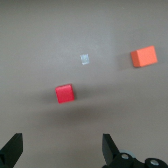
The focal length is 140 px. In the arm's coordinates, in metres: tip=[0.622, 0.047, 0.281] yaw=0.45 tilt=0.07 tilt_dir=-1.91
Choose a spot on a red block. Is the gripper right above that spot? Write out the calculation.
Red block: pixel (65, 93)
Going straight down, the gripper lands at: (72, 94)
Error right in the image: about -0.022 m
Error up in the image: about 0.004 m
Image right, in the arm's axes = (cos(yaw), sin(yaw)) = (cos(0.45), sin(0.45)) = (0.900, 0.435)
Image up, in the arm's axes = (-sin(yaw), cos(yaw)) = (-0.435, 0.900)
Move = error right * image right + error up * image up = -0.022 * (0.900, 0.435) + 0.004 * (-0.435, 0.900) = (-0.022, -0.006) m
New position = tip + move = (0.622, 0.047) + (-0.022, -0.006) = (0.600, 0.041) m
Length of the move = sqrt((-0.022)^2 + (-0.006)^2) = 0.023 m
Lined up (within 0.02 m)? 0.023 >= 0.02, so no
